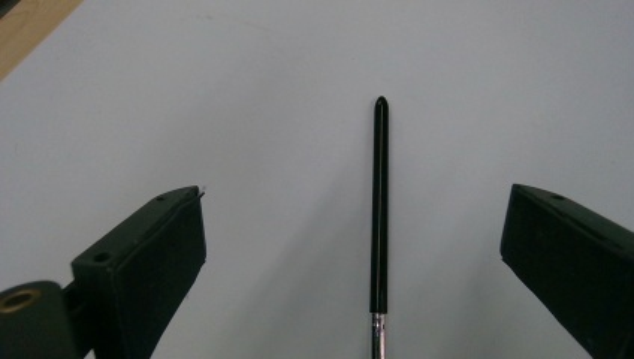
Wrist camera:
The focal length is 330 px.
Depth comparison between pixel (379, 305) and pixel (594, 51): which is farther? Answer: pixel (594, 51)
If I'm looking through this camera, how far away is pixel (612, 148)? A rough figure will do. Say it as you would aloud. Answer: six inches
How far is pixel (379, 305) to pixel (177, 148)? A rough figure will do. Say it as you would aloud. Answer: five inches
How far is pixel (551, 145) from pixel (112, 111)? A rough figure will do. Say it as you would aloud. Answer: nine inches
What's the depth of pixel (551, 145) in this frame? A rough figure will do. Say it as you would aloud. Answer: six inches
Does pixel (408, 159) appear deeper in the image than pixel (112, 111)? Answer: no
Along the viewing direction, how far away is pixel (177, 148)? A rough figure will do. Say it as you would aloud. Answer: seven inches
